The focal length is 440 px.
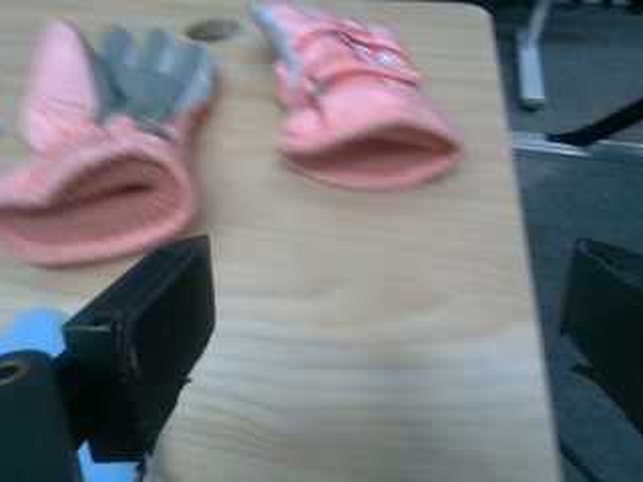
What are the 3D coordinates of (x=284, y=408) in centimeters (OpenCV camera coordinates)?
(-1.4, 6.6, 17.2)

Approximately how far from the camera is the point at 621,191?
1.124m

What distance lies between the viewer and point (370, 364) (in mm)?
181

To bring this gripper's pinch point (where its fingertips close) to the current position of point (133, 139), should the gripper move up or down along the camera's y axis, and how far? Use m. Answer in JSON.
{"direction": "up", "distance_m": 0.052}

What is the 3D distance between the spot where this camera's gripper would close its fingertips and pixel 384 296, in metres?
0.095

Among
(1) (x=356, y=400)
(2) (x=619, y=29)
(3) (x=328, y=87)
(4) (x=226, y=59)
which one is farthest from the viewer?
(2) (x=619, y=29)

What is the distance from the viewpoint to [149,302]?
2.80 inches

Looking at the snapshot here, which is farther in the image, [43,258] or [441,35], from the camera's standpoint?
[441,35]

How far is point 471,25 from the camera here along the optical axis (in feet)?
1.274

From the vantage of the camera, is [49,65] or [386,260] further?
[49,65]

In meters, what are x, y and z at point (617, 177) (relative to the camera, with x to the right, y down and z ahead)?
(0.818, -0.175, 1.158)

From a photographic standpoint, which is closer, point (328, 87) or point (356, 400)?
point (356, 400)

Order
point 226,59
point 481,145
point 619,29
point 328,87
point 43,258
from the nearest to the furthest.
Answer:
1. point 43,258
2. point 328,87
3. point 481,145
4. point 226,59
5. point 619,29

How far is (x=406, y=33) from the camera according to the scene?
383 mm

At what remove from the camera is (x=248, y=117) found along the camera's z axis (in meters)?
0.305

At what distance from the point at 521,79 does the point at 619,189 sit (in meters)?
0.524

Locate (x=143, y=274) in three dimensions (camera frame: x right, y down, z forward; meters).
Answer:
(-0.032, 0.006, 0.080)

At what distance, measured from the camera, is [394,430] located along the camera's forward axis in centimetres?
16.4

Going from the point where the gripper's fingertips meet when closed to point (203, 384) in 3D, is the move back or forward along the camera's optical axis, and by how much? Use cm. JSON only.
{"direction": "forward", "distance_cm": 6.9}

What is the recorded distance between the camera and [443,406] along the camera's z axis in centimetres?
16.8

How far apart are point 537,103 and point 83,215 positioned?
4.782 feet

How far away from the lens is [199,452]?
16.3cm

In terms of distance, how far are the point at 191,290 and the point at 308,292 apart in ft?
0.406

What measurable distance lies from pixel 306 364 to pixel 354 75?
161 mm

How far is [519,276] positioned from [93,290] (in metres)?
0.205

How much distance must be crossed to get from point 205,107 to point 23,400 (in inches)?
10.59

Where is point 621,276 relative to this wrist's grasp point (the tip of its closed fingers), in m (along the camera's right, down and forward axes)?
(0.038, 0.000, -0.038)
